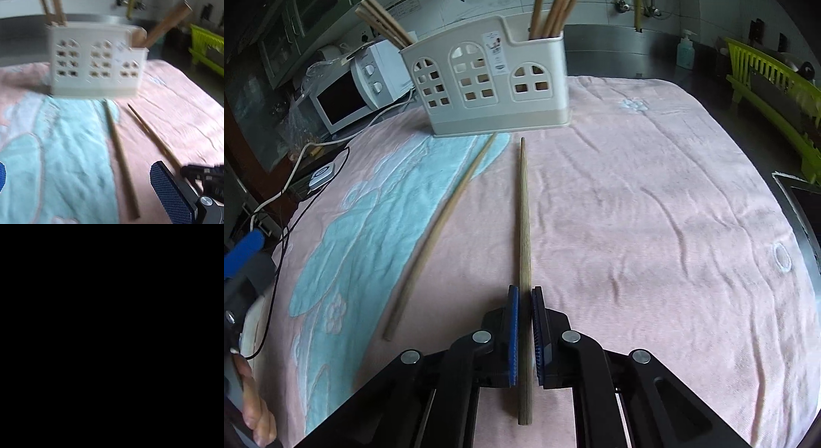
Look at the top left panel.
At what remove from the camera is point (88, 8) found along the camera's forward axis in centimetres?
93.0

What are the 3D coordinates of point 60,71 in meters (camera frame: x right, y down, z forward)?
(-0.095, -0.077, 0.323)

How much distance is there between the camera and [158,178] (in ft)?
0.349

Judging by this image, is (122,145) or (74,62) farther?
(74,62)

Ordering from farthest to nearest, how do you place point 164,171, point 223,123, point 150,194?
point 223,123 > point 150,194 > point 164,171

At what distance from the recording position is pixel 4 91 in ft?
1.122

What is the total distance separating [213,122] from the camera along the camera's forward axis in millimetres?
358

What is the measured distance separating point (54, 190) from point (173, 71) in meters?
0.525

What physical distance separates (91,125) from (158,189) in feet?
0.673

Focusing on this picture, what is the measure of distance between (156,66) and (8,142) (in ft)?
1.652

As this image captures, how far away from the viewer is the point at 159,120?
335 millimetres

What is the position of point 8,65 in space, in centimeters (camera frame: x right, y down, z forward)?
(-31.6, -14.5, 47.7)

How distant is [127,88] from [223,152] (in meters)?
0.235

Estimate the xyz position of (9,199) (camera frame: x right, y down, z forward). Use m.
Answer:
(-0.112, 0.102, 0.163)

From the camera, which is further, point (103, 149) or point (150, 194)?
point (103, 149)

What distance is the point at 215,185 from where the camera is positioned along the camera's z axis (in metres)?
0.139

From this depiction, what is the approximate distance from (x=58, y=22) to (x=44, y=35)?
0.713 m

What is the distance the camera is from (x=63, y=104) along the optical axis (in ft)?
1.092

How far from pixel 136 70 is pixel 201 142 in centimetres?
18.9

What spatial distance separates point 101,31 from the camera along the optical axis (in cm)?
29.0

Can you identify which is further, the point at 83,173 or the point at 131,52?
the point at 131,52

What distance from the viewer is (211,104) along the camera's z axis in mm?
430

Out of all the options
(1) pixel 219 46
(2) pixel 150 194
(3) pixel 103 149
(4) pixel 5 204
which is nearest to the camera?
(4) pixel 5 204
